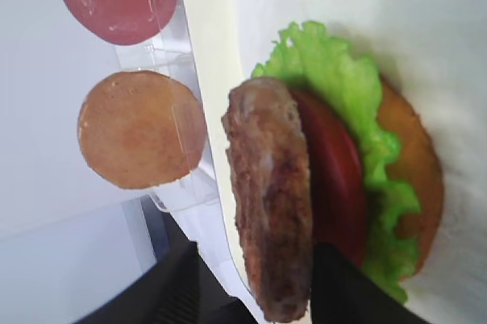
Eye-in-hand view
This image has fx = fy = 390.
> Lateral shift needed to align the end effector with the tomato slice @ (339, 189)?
Right by 25 mm.
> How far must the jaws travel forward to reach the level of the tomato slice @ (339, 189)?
~9 mm.
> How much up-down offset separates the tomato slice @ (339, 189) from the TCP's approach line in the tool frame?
Up by 21 mm.
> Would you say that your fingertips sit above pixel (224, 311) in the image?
Yes.
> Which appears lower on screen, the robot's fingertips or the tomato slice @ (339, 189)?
The robot's fingertips.
